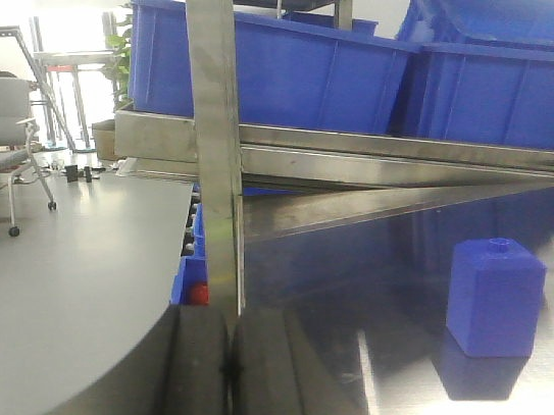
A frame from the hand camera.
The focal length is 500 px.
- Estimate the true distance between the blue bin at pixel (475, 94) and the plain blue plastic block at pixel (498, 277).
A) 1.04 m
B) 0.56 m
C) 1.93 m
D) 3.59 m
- B
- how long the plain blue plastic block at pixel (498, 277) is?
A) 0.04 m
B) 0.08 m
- B
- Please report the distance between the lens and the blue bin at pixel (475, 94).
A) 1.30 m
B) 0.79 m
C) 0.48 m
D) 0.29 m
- B
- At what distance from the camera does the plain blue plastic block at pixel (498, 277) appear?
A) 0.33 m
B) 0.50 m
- A
